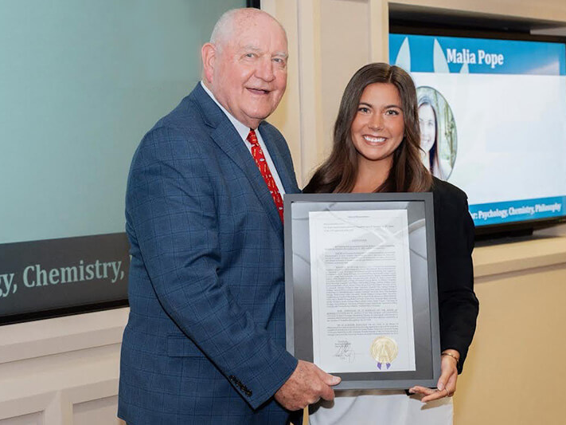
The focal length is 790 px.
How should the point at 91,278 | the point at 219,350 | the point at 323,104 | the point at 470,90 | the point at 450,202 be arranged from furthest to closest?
the point at 470,90 > the point at 323,104 > the point at 91,278 > the point at 450,202 > the point at 219,350

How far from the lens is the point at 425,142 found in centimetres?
381

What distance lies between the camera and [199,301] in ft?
5.63

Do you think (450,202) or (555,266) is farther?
(555,266)

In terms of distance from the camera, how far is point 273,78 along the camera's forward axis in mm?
1884

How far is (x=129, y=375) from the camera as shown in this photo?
1.87 m

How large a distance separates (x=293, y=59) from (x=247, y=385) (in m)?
1.64

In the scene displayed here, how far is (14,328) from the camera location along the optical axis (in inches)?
98.2

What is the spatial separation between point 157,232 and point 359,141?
0.68 m

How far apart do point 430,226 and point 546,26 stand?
2.99m

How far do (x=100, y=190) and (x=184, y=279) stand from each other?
111 centimetres

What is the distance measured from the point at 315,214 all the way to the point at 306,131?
1.25 meters

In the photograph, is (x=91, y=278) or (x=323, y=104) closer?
(x=91, y=278)

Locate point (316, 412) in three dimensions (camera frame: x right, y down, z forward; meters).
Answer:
(0.09, 0.53, 2.07)

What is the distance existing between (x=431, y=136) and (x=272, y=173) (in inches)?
76.4

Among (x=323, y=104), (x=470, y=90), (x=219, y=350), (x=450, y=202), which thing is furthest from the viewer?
(x=470, y=90)

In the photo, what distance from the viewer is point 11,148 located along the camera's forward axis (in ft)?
8.24

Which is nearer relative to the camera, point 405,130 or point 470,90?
point 405,130

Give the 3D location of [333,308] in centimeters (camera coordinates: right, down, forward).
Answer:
(12, 23, 190)

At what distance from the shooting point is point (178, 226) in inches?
67.5

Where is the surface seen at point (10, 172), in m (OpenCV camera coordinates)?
(-0.87, -0.13, 2.52)

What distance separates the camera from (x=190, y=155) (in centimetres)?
175

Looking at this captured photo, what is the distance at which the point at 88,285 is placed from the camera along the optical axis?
2.69 m
